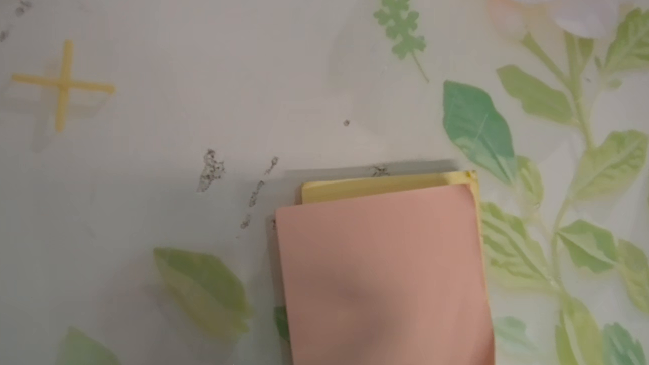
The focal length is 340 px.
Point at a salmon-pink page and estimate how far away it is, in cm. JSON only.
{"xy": [385, 294], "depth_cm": 12.3}
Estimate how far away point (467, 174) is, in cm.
14.9
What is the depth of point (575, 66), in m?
0.18
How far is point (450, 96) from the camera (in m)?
0.16
